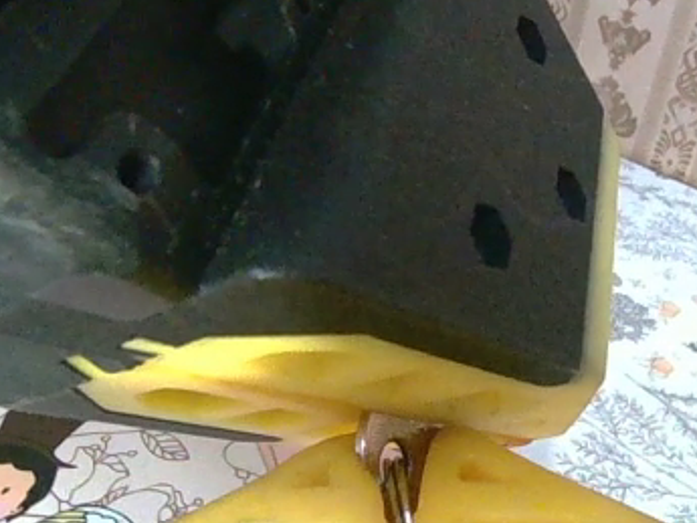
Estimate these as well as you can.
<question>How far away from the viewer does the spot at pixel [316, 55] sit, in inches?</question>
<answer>2.5 inches</answer>
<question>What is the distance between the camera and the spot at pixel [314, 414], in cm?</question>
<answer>8.3 centimeters</answer>
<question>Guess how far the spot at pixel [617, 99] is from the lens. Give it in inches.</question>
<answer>25.6 inches</answer>
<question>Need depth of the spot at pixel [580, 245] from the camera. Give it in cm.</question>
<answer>7.7 centimeters</answer>
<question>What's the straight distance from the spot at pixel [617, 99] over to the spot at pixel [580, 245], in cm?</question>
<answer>62.3 centimeters</answer>
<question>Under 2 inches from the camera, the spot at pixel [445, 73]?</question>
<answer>no</answer>
